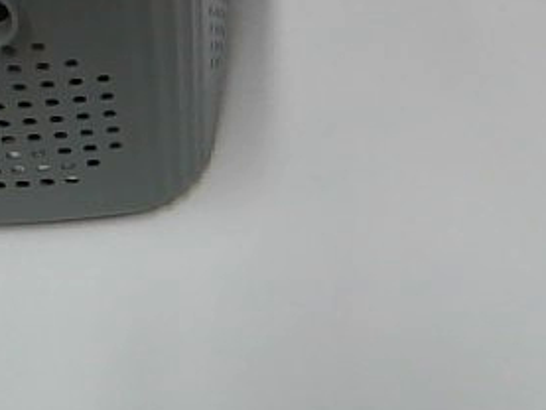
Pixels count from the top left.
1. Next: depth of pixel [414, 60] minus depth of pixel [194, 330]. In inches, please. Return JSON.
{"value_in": 3.6}
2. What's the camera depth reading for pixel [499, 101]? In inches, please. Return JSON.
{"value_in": 18.8}
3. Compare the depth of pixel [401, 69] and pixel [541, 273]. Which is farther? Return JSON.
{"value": "pixel [401, 69]"}
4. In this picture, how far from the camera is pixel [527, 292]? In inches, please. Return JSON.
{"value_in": 16.3}
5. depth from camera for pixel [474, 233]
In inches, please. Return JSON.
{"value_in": 17.0}
